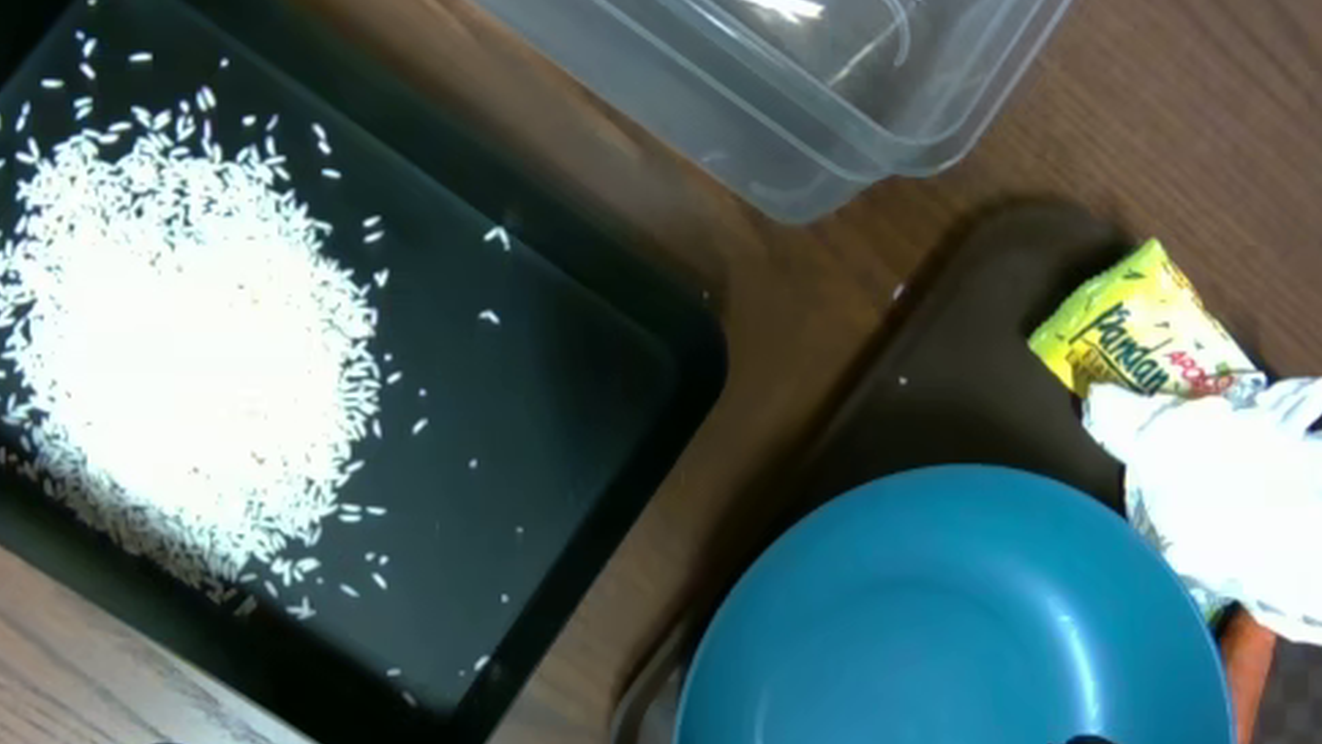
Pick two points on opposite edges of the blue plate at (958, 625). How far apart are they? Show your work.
True span: about 19.2 cm
Edges: (682, 715), (1230, 715)
Span in the image = 1230 - 682 = 548 px
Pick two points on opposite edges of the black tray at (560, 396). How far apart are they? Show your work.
True span: about 20.6 cm
Edges: (47, 568), (379, 69)
Span in the image = sqrt((379 - 47)^2 + (568 - 69)^2) = 599 px
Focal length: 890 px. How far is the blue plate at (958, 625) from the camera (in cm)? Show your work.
Distance from the camera = focal length * true span / span in the image = 890 * 19.2 / 548 = 31.2 cm
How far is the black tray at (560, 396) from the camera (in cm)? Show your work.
Distance from the camera = focal length * true span / span in the image = 890 * 20.6 / 599 = 30.6 cm
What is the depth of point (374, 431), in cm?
31.4
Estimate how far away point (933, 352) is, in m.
0.345
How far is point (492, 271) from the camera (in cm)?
32.2
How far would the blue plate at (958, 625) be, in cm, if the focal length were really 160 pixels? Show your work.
Distance from the camera = focal length * true span / span in the image = 160 * 19.2 / 548 = 5.6 cm
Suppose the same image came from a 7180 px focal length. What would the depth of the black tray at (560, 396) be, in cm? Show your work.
Distance from the camera = focal length * true span / span in the image = 7180 * 20.6 / 599 = 246.9 cm
